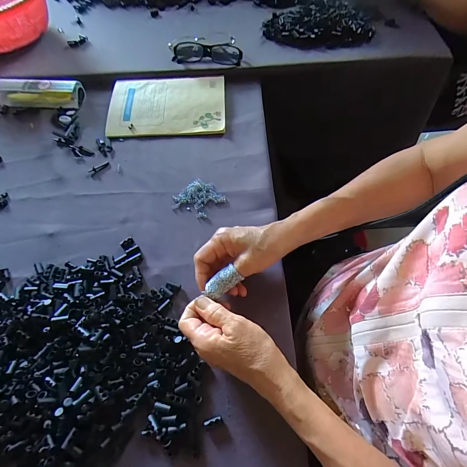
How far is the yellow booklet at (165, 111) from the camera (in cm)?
50.8
